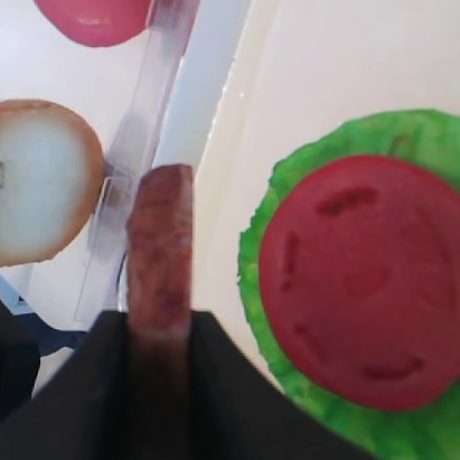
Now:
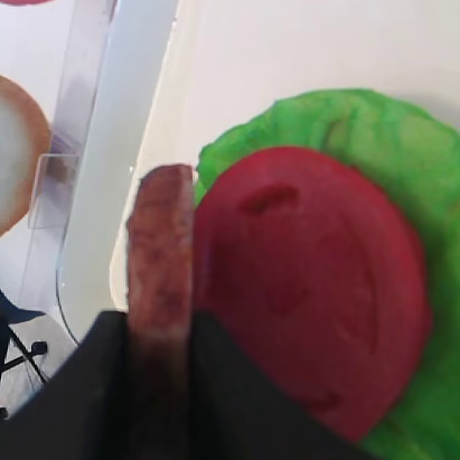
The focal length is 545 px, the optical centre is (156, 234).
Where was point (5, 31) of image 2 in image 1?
[51, 74]
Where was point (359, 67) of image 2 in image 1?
[412, 95]
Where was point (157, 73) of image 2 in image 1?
[215, 105]
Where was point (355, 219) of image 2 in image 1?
[430, 211]
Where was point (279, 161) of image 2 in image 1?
[356, 168]
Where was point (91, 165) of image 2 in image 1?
hidden
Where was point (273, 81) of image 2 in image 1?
[331, 109]
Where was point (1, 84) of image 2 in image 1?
[68, 116]
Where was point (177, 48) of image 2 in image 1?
[235, 84]
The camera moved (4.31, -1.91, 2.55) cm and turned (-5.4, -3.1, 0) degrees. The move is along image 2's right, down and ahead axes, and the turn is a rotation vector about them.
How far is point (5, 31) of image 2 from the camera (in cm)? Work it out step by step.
Match in image 1: (51, 74)
Lens distortion: small
With the camera's turn undone = (51, 74) rotated by (5.4, 3.1, 0) degrees = (78, 18)
Disparity in x = 78 - 5 = 73 px
Pixels from centre = 78 - 156 = -78 px
Depth = (focal length · move right - pixels from centre · move ahead) / disparity = (545 · 4.31 - (-78) · 2.55) / 73 = (2348.95 - (-198.9)) / 73 = 2547.85 / 73 = 34.9 cm
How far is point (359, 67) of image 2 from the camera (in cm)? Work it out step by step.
Match in image 1: (412, 95)
Lens distortion: small
With the camera's turn undone = (412, 95) rotated by (5.4, 3.1, 0) degrees = (457, 34)
Disparity in x = 457 - 359 = 98 px
Pixels from centre = 457 - 156 = 301 px
Depth = (focal length · move right - pixels from centre · move ahead) / disparity = (545 · 4.31 - 301 · 2.55) / 98 = (2348.95 - 767.55) / 98 = 1581.4 / 98 = 16.1 cm
